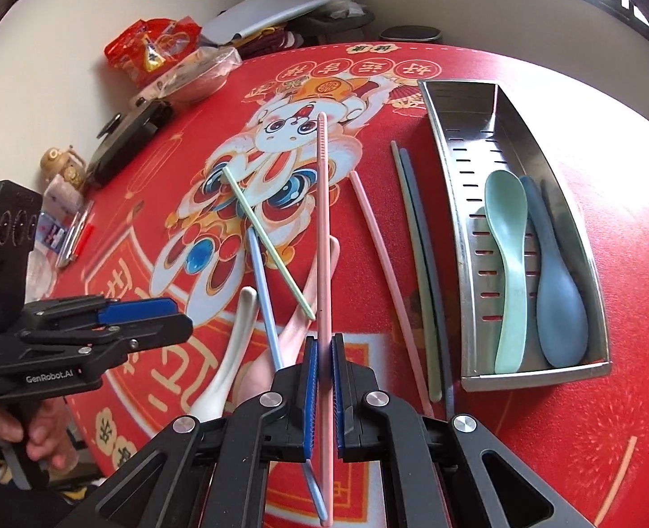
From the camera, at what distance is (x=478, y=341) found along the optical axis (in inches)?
5.78

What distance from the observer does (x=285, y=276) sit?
203 mm

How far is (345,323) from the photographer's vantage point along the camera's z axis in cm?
18.0

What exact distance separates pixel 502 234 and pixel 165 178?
428 millimetres

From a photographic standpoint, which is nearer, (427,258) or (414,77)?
(427,258)

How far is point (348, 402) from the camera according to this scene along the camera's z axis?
77 mm

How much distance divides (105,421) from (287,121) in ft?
1.38

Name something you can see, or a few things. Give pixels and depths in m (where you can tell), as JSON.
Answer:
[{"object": "mint spoon", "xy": [507, 260], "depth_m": 0.146}, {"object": "white spoon", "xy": [233, 341], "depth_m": 0.190}, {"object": "blue spoon", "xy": [556, 305], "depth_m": 0.120}, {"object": "red mat", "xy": [552, 430]}, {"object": "blue chopstick", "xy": [262, 296], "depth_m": 0.201}, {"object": "pink chopstick", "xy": [323, 215], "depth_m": 0.146}]

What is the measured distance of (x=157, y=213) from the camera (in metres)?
0.32

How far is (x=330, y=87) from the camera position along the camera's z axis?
340 mm

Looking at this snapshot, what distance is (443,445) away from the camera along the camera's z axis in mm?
60

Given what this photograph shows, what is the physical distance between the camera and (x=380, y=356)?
16.3 centimetres

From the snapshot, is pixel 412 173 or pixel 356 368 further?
pixel 412 173

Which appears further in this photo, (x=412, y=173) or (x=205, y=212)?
(x=205, y=212)

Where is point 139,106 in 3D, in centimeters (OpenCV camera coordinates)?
(-44.8, -39.4, 48.5)

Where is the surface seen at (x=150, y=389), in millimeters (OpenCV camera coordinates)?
(-160, 113, 197)

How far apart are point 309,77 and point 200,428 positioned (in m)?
0.48

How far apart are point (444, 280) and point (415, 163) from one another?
0.12m
